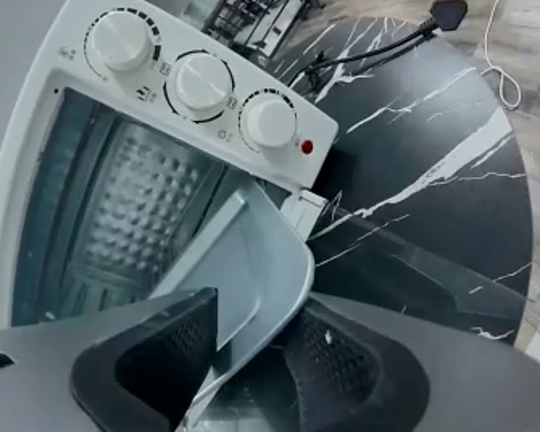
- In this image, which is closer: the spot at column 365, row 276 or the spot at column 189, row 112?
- I'd say the spot at column 189, row 112.
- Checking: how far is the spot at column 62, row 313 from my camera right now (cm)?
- 28.6cm from the camera.
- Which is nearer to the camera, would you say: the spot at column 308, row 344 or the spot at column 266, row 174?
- The spot at column 308, row 344 is nearer the lens.
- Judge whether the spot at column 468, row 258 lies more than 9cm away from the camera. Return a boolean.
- True
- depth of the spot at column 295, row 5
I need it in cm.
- Maybe 240.9cm.
